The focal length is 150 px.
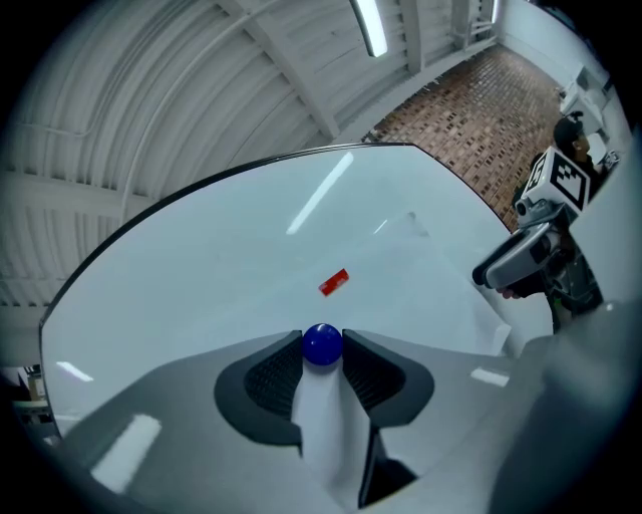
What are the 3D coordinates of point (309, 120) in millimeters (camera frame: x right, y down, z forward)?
(-113, -1345, 1217)

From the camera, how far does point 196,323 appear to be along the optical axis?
0.090 m

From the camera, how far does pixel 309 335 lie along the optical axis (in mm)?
100

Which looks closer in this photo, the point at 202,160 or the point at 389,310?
the point at 389,310

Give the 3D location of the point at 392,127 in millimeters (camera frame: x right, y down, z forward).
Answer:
(688, -1220, 1112)

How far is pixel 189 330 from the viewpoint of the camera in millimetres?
86

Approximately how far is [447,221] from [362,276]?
0.210 metres

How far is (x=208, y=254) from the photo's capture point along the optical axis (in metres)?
0.118

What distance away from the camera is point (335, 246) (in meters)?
0.144

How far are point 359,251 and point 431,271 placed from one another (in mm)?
92

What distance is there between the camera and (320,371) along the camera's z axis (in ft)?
0.298

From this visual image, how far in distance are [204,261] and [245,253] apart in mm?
39

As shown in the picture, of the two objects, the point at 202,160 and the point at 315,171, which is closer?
the point at 315,171

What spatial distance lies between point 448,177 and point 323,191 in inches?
17.04

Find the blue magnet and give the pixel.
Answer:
(321, 344)

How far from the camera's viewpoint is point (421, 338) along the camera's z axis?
11.2 cm

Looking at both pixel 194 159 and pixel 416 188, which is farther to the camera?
pixel 194 159

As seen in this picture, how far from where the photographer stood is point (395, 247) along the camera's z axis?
0.516ft
